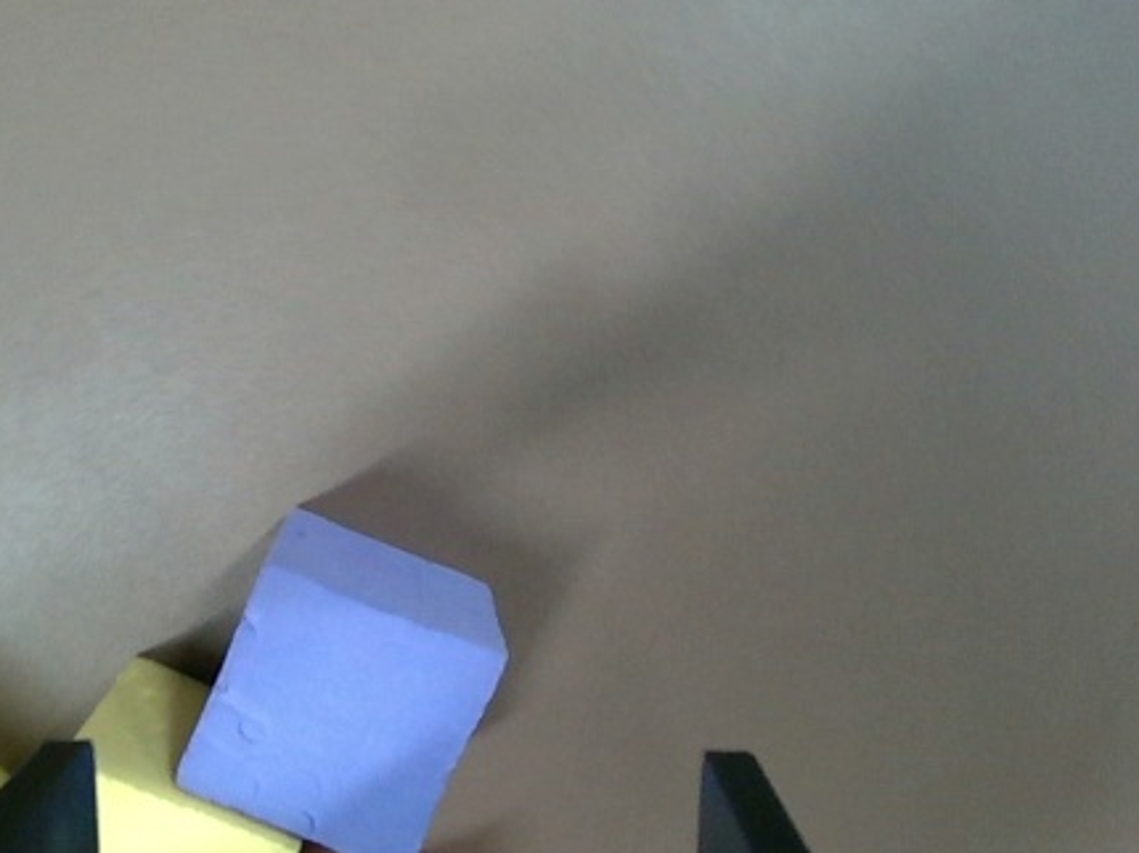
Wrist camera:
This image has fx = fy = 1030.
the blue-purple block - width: 2.3 inches
